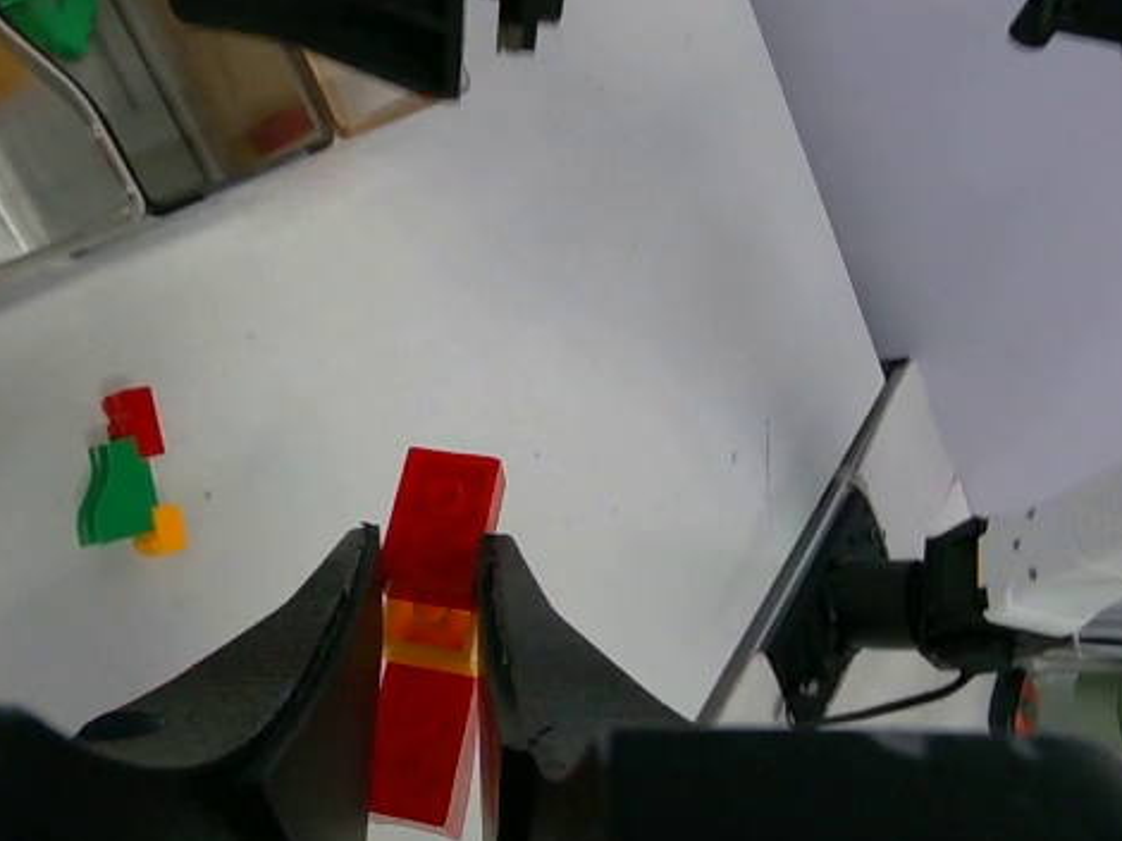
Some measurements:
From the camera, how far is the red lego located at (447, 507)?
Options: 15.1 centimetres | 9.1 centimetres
15.1 centimetres
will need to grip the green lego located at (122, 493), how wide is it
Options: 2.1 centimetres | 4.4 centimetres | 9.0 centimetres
2.1 centimetres
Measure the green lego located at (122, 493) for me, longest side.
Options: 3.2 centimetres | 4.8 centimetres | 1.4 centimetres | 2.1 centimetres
3.2 centimetres
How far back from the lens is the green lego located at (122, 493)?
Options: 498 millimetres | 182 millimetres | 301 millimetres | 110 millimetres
301 millimetres
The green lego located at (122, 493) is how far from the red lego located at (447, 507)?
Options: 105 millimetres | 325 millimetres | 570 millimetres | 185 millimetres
185 millimetres
